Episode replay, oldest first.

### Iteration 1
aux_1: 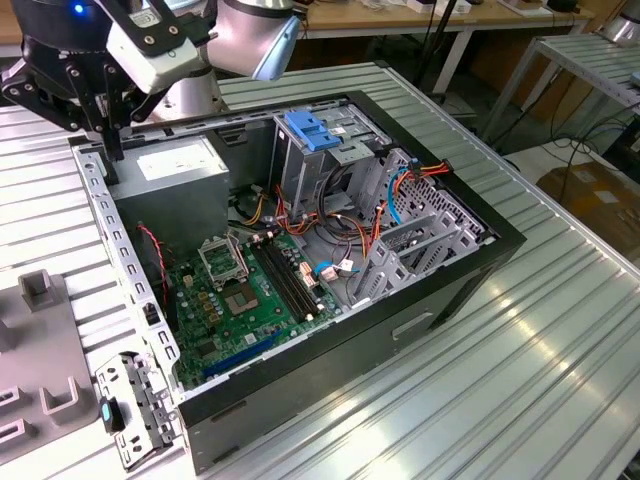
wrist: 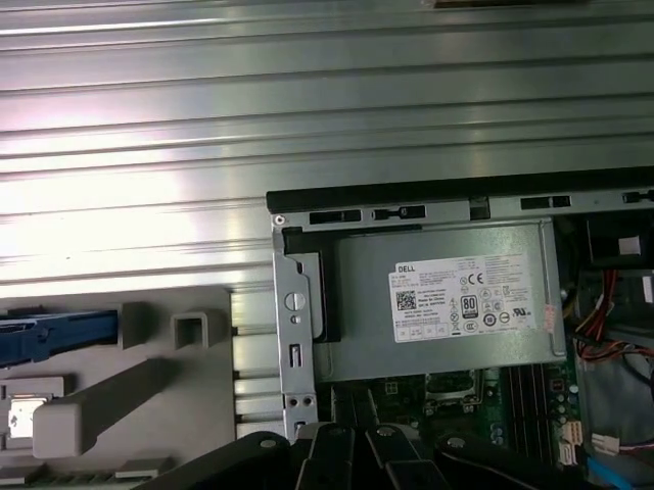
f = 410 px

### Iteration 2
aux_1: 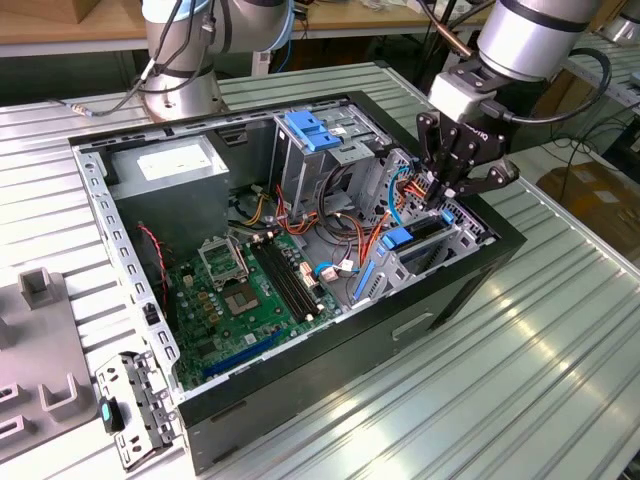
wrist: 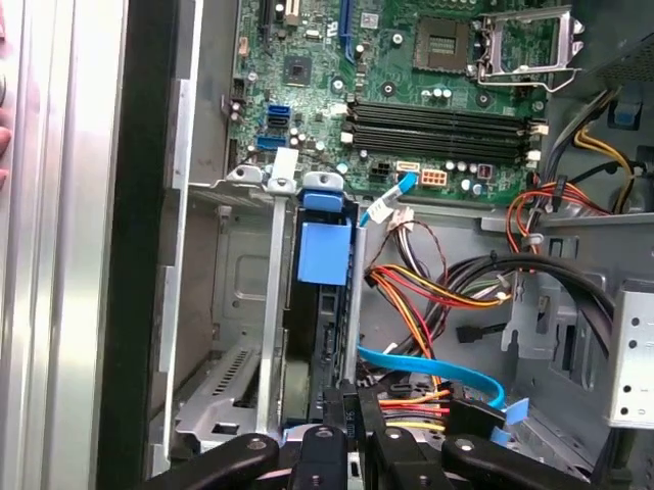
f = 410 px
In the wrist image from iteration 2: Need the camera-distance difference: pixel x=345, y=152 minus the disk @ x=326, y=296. about 13.0 cm
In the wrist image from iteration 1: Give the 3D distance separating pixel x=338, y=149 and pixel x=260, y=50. about 12.4 cm
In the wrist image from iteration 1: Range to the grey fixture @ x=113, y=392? about 27.1 cm
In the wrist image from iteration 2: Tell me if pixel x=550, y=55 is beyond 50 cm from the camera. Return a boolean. false
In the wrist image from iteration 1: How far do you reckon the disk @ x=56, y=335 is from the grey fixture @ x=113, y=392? about 5.3 cm
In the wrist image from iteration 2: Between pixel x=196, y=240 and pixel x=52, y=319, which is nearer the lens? pixel x=196, y=240
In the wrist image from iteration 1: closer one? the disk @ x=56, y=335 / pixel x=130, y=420 the disk @ x=56, y=335
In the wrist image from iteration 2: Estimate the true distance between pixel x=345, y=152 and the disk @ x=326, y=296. about 16.2 cm
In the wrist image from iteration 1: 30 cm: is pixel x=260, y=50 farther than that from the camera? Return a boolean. true
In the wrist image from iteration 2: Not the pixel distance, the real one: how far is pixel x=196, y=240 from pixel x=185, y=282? about 3.3 cm
